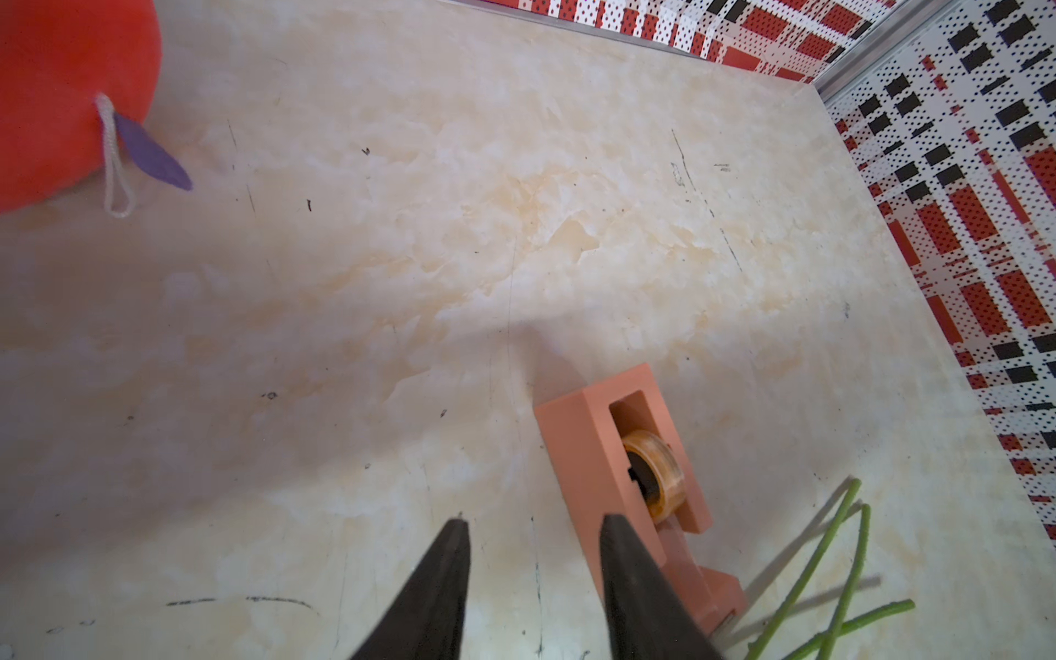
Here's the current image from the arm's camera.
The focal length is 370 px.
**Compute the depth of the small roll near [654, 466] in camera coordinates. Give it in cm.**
It's 16.4 cm away.

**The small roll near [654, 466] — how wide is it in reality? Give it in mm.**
roughly 20 mm

